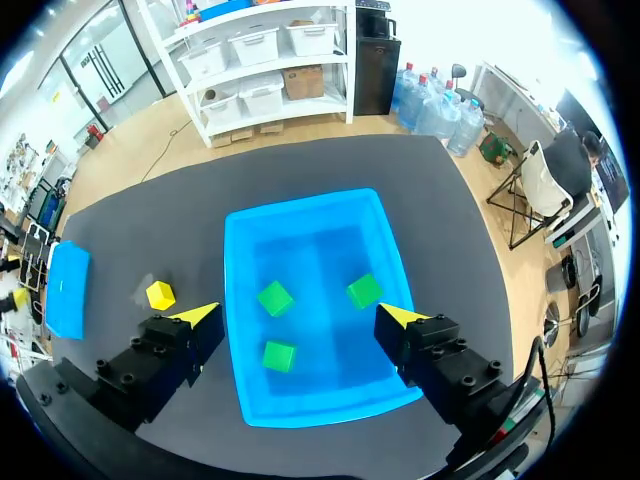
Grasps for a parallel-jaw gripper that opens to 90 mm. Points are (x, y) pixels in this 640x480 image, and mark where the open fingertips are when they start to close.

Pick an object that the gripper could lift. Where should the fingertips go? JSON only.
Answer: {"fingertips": [[349, 278], [368, 314]]}

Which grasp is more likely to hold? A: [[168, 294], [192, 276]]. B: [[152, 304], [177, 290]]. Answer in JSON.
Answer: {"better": "B", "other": "finger_hits_object"}

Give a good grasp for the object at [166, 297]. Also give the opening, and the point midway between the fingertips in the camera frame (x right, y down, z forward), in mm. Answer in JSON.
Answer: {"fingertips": [[159, 312], [170, 281]], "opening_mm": 53, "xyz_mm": [-215, 95, 254]}

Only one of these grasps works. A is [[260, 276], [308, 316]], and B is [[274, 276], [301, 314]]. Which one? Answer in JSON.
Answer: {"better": "B", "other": "blocked"}

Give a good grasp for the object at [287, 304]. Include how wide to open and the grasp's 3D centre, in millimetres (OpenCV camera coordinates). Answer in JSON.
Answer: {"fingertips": [[270, 281], [289, 320]], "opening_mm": 52, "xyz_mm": [-33, 79, 239]}

